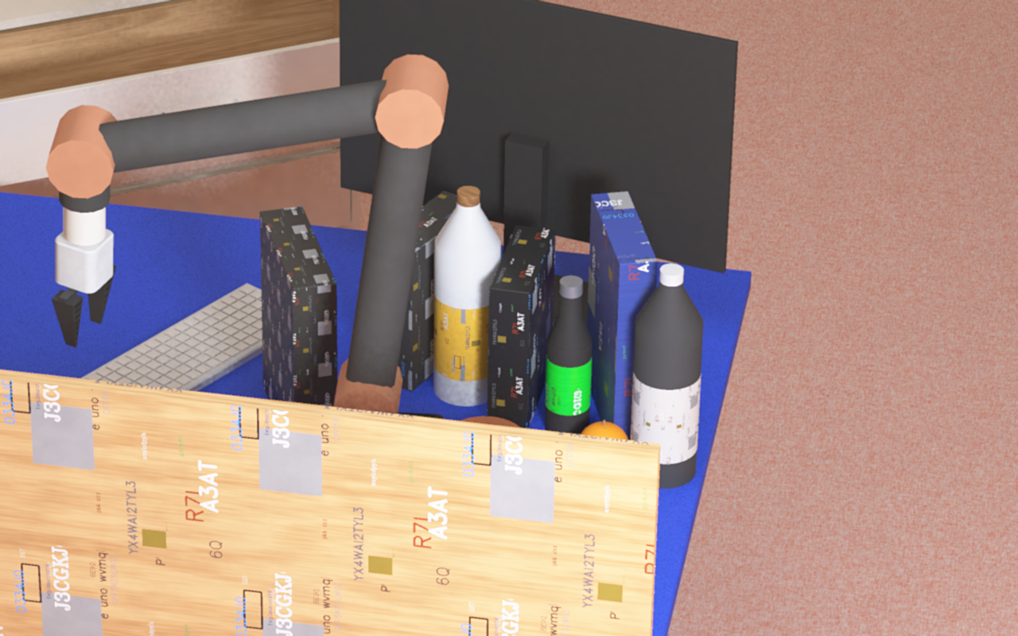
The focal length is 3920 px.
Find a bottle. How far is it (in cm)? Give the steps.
Pixel: (668, 377)
Opposite edges: (633, 374), (700, 378)
Size in pixels = sqrt((700 - 633)^2 + (378 - 374)^2) = 67 px
Real size: about 8.7 cm
Distance = focal length * real size / size in pixels = 3920 * 8.7 / 67 = 509.0 cm
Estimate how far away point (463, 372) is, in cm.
528.5
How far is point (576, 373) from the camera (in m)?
5.193
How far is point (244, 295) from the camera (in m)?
5.514
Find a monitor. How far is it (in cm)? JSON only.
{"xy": [561, 116], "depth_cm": 534.4}
